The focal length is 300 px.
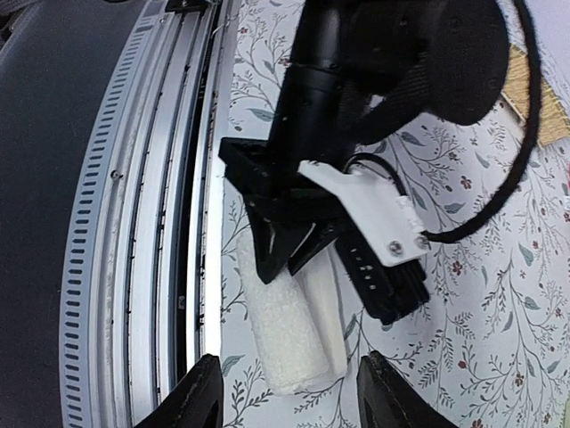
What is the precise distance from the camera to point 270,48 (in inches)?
14.58

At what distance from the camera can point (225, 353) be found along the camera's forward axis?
24.5cm

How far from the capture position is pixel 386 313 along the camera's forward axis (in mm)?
130

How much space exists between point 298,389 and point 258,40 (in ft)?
1.359

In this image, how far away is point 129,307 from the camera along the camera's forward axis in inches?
10.10

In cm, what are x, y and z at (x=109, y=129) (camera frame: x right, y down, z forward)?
(-21.2, -9.9, 31.4)

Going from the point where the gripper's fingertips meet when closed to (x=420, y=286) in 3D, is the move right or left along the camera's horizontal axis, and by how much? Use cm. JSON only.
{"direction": "right", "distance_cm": 6.1}

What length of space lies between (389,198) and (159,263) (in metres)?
0.220

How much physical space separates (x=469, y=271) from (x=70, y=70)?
60.5 centimetres

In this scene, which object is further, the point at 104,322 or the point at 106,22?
the point at 106,22

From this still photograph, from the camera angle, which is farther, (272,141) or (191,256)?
(191,256)

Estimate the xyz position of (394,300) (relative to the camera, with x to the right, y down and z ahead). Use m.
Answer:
(0.048, 0.039, 0.127)

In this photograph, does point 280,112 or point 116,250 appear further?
point 116,250

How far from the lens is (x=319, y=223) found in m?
0.195

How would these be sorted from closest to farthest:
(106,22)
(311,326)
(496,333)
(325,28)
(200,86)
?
(325,28), (311,326), (496,333), (200,86), (106,22)

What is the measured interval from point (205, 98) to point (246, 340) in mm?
271

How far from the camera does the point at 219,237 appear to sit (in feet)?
0.925

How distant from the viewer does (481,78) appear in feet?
0.310

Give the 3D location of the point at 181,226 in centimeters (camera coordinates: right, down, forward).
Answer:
(-10.5, 1.5, 29.0)

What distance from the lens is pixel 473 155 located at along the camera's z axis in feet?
1.078

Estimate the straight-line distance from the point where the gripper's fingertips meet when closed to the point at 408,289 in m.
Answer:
0.064

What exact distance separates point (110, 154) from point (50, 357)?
0.234 meters

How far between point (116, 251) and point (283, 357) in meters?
0.188

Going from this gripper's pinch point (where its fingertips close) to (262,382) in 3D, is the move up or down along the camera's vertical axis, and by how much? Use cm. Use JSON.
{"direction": "down", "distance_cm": 9.7}

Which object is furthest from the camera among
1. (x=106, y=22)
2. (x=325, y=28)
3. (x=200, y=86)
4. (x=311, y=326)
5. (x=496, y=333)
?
(x=106, y=22)

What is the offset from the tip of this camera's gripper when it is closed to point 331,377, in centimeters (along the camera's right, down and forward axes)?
(3.9, 9.4, 14.7)

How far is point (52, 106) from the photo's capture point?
0.329 m
